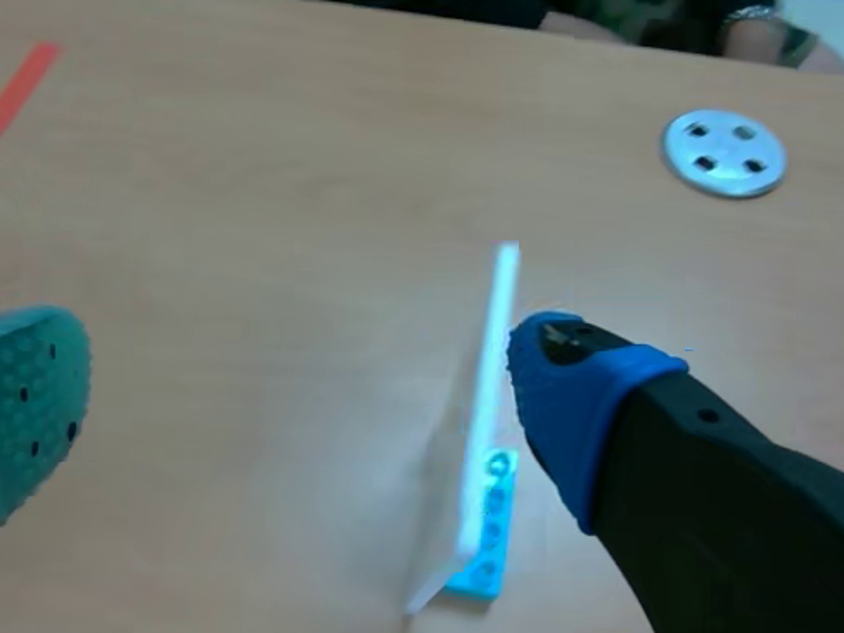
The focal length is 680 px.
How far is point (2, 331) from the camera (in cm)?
10.2
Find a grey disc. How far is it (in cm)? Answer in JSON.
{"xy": [720, 151], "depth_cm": 44.5}
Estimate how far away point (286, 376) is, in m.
0.362
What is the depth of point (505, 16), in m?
0.670
